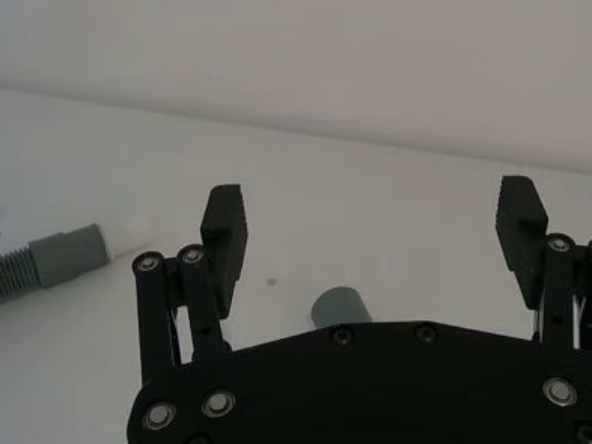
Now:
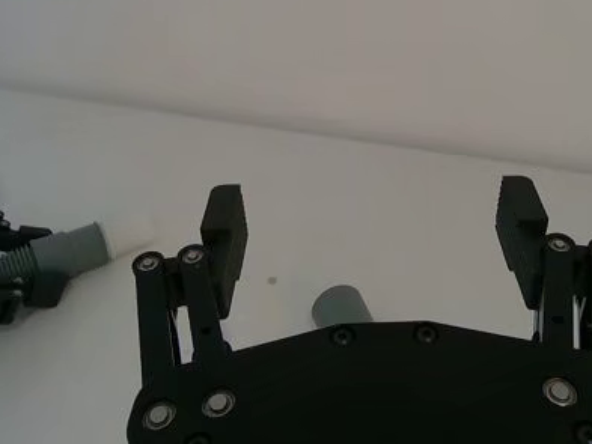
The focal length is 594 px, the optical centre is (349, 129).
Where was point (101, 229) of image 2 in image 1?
[100, 230]
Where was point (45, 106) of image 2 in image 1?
[44, 107]
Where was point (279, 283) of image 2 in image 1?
[279, 284]
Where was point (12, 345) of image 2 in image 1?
[11, 345]
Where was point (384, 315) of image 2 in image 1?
[384, 315]
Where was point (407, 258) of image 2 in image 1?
[407, 258]
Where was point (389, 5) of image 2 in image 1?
[389, 5]
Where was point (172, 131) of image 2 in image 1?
[171, 132]
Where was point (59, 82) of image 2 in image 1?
[58, 83]
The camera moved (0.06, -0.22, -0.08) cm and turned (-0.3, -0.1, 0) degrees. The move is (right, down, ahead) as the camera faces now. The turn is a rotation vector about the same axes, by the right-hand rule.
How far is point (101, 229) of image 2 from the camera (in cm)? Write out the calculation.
In image 1: (100, 230)
Lens distortion: small
Corrected for the turn = (100, 230) rotated by (0.3, 0.1, 0) degrees = (101, 227)
Parallax in y = 227 - 229 = -2 px, too small to triangulate
Depth by eye ≈ 35.4 cm
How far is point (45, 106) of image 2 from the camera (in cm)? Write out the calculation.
In image 1: (44, 107)
Lens distortion: small
Corrected for the turn = (44, 107) rotated by (0.3, 0.1, 0) degrees = (45, 104)
Parallax in y = 104 - 106 = -2 px, too small to triangulate
Depth by eye ≈ 52.0 cm
